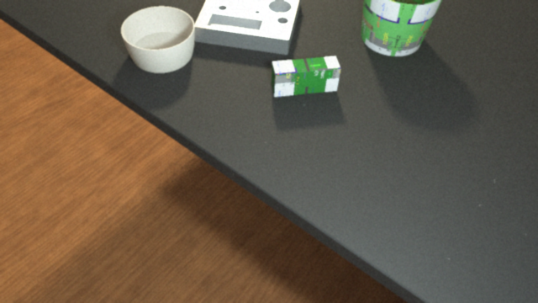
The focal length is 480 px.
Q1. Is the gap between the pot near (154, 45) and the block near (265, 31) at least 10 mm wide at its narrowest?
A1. No.

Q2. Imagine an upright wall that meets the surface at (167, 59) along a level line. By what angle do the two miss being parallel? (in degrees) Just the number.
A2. 8

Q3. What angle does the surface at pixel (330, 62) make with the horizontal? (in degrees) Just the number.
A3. 0

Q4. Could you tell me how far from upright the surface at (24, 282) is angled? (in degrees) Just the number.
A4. 90

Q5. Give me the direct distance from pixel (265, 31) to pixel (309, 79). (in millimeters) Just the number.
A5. 143

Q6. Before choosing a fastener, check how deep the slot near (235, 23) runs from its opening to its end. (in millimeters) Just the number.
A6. 13

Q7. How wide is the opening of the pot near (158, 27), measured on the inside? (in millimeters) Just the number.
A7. 120

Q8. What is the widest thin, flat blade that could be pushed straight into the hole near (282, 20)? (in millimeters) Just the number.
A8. 22

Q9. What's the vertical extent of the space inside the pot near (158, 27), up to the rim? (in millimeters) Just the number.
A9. 49

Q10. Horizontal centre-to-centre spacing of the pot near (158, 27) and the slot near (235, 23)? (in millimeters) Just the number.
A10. 138

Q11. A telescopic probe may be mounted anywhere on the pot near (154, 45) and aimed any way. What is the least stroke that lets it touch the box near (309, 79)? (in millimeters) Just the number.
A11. 148

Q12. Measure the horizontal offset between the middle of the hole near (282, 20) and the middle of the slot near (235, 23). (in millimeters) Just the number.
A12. 88

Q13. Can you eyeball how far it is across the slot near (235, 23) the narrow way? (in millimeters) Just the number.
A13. 40

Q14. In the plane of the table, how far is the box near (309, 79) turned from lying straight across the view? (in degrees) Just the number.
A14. 10

